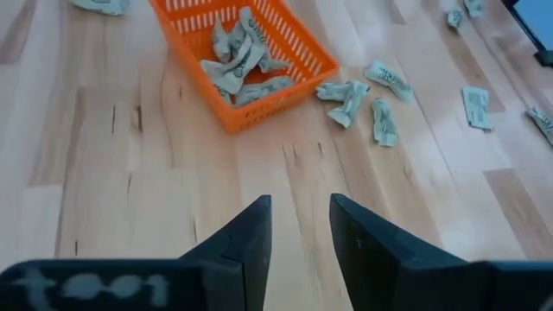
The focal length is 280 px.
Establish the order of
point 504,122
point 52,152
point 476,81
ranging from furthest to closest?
point 476,81
point 504,122
point 52,152

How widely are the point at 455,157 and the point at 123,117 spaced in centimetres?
33.6

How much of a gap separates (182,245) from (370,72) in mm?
270

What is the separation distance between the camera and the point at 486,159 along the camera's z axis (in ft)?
1.022

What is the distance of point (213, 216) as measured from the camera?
22.1cm

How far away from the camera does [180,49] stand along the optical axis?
23.0cm

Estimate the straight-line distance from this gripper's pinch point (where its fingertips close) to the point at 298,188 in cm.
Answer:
13.8

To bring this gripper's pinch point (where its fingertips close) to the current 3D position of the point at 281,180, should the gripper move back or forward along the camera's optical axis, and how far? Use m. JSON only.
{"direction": "forward", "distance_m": 0.137}

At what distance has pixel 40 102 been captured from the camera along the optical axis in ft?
0.760

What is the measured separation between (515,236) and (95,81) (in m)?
0.426

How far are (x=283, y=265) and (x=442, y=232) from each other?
15.5cm

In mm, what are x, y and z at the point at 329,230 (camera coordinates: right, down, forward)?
(43, 60, 236)

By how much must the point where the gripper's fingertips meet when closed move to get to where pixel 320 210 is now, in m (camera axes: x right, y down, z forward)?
(0.027, 0.026, 0.133)

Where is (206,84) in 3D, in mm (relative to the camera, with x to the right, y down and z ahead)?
(-53, -55, 206)

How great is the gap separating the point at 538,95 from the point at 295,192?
0.393 metres

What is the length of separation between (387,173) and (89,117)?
0.275 meters

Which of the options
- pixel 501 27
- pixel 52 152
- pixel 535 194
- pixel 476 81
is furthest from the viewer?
pixel 501 27

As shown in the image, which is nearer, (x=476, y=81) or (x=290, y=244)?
(x=290, y=244)

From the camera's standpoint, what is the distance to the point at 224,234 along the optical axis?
0.236ft

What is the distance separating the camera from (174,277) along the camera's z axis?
1.36 inches

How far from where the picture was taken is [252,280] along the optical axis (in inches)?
2.59

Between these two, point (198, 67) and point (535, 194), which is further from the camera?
point (535, 194)

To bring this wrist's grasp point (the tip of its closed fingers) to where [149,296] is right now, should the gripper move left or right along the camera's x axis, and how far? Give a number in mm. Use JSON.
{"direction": "left", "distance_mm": 27}

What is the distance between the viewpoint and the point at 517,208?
289mm

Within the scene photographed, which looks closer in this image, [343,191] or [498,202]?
[343,191]

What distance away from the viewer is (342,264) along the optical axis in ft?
0.303

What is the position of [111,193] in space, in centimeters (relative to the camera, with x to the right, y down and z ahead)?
(-12.8, 2.6, 21.2)
